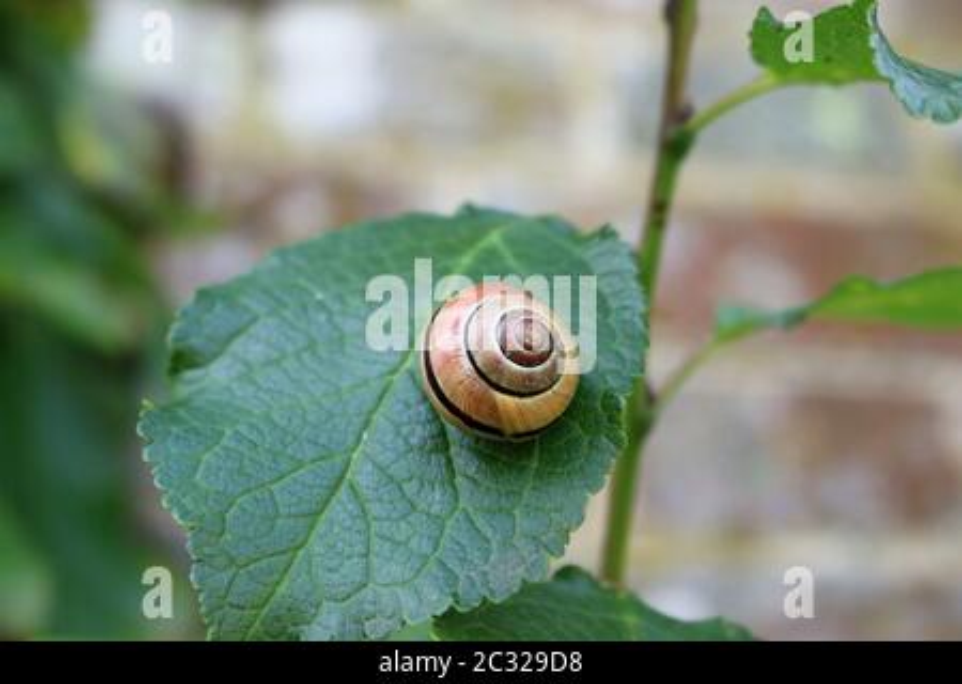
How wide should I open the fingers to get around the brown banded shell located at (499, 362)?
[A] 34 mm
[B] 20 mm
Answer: B
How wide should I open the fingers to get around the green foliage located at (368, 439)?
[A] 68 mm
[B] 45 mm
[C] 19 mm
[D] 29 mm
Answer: A
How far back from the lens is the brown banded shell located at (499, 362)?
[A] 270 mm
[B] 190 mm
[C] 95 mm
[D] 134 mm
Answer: A
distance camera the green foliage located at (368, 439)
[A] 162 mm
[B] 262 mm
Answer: B
